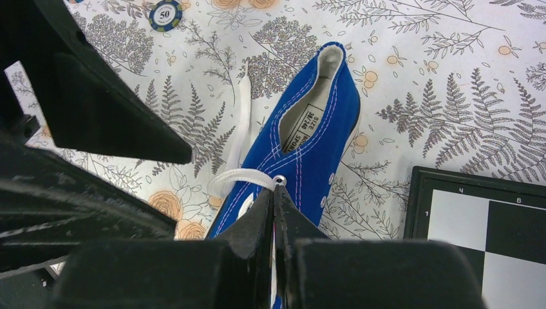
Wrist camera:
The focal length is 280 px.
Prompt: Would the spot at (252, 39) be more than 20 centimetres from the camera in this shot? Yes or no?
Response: yes

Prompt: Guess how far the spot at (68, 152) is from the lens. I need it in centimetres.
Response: Roughly 29.8 centimetres.

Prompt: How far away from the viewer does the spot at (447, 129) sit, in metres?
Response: Estimated at 0.226 metres.

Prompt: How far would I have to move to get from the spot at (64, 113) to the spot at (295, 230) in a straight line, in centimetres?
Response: Just about 14.0 centimetres.

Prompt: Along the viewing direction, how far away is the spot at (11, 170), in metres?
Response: 0.085 metres.

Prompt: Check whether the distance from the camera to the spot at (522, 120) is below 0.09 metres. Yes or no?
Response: no

